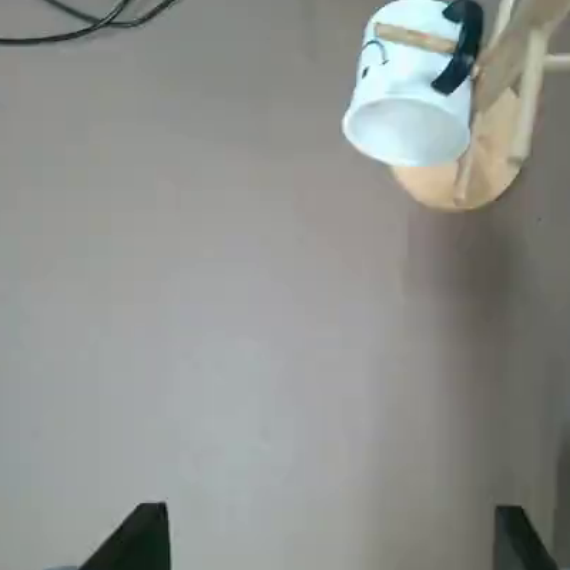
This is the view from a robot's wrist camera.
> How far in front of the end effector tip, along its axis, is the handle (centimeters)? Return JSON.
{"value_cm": 23.4}
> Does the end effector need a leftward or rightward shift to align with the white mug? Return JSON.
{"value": "right"}
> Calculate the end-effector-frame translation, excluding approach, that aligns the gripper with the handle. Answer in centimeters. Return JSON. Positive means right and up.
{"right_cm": 7.0, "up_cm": 23.3}
